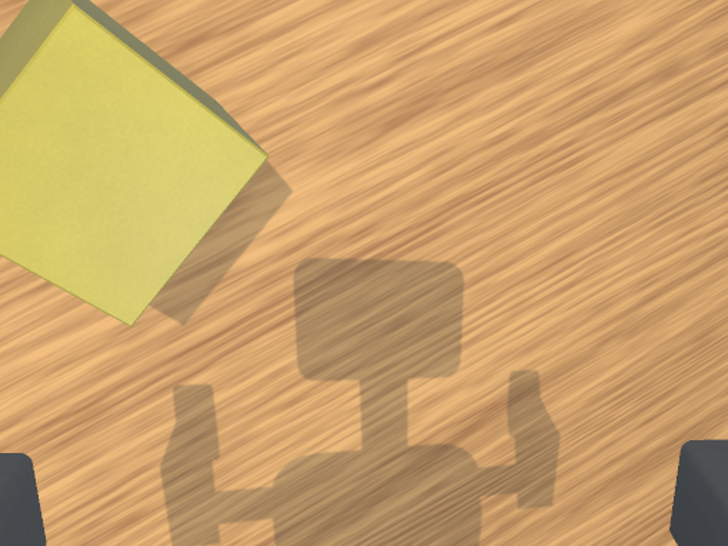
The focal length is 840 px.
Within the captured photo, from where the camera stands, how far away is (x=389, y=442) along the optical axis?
317 mm

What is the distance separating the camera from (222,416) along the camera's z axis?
28.2 cm

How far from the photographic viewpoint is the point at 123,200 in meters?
0.185

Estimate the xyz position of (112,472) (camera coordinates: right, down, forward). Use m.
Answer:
(-0.082, 0.065, 0.275)

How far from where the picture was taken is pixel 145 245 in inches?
7.53

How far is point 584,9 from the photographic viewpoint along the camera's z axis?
27.0cm

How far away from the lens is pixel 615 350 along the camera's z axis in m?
0.344

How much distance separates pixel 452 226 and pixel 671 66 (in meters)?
0.095

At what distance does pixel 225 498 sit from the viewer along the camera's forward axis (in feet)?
0.976

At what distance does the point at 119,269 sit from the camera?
19.1 cm

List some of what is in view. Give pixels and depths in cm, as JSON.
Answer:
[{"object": "cube", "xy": [85, 156], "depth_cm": 17.8}]

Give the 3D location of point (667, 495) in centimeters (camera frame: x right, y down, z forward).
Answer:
(14.6, 10.7, 40.2)
